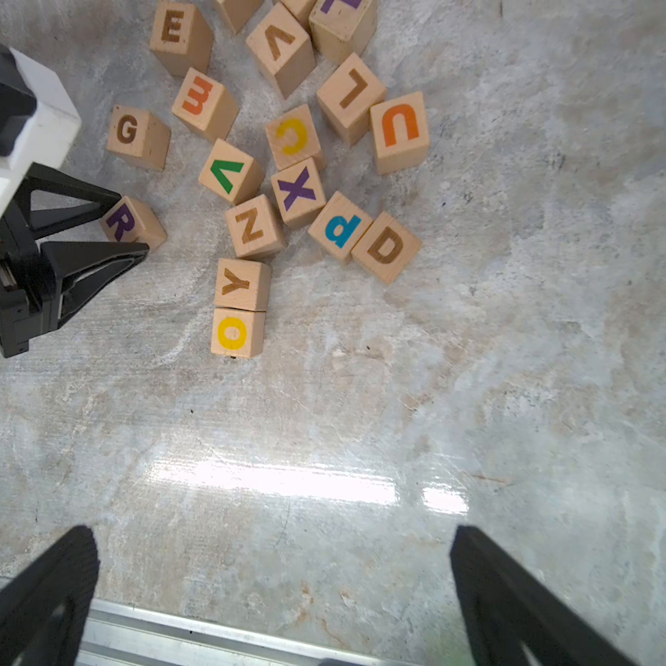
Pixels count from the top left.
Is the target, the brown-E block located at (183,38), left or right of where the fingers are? Should be left.
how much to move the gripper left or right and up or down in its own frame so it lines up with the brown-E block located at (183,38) It's 7 cm left and 14 cm up in the gripper's frame.
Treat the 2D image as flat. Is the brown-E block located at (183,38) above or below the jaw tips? In the 2D image, the brown-E block located at (183,38) is above the jaw tips.
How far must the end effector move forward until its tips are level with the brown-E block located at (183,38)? Approximately 24 cm.
